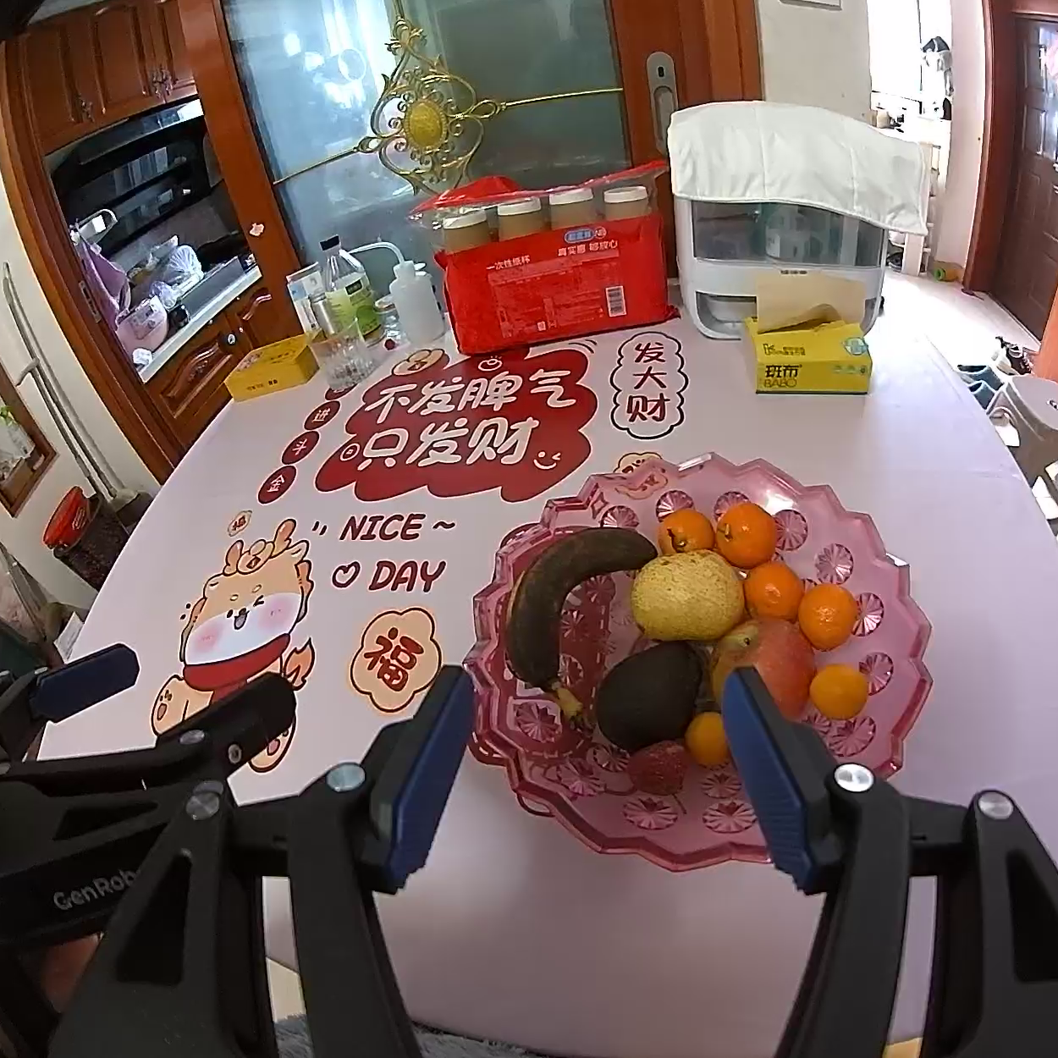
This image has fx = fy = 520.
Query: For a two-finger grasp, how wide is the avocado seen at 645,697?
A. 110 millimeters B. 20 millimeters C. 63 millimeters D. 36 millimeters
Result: C
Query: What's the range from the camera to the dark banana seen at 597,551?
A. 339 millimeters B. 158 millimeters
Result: A
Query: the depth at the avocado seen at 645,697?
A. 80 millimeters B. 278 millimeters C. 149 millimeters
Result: B
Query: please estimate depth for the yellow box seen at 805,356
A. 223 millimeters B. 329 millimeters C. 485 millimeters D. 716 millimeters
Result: C
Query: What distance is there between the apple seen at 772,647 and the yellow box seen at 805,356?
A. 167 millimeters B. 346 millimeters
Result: B
